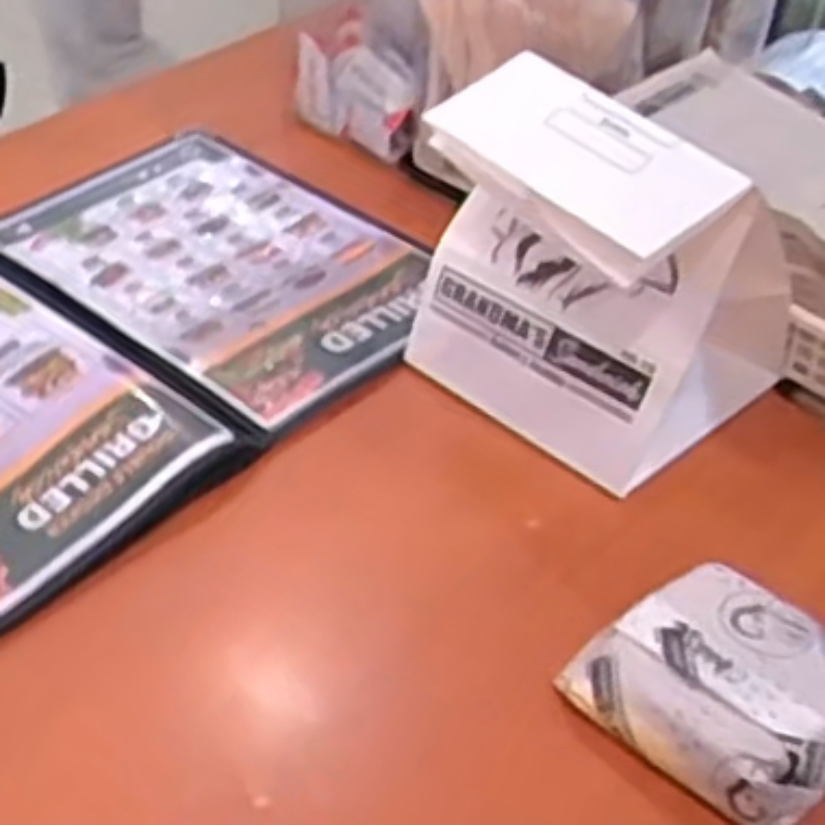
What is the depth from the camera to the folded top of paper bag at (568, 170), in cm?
69.0
